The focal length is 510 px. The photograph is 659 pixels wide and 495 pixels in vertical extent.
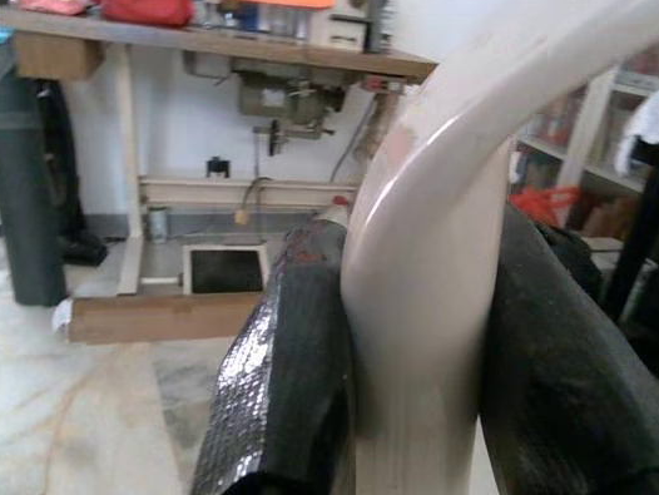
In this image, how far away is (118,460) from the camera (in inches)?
36.48

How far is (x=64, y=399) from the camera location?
1035 millimetres

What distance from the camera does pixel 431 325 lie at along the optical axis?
0.064 m

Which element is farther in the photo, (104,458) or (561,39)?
(104,458)

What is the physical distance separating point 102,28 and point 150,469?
846 mm

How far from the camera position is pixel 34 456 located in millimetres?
915

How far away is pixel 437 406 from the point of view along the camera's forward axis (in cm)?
7.2

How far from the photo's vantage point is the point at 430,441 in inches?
2.97

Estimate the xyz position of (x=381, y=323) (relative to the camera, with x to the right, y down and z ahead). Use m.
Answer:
(0.007, 0.010, 0.065)

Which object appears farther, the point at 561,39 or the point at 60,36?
the point at 60,36

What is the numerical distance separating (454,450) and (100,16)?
1199 millimetres

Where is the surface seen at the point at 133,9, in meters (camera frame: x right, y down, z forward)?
(-0.404, -0.491, 1.055)

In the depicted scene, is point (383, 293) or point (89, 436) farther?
point (89, 436)

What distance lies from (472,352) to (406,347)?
10 mm

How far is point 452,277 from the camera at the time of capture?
0.198 ft

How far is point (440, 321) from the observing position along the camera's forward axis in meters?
0.064

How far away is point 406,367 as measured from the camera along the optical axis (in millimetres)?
68

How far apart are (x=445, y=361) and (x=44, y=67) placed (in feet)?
3.864

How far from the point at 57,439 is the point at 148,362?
24.6 centimetres

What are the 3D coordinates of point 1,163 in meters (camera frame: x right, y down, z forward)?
(-0.724, -0.186, 1.143)
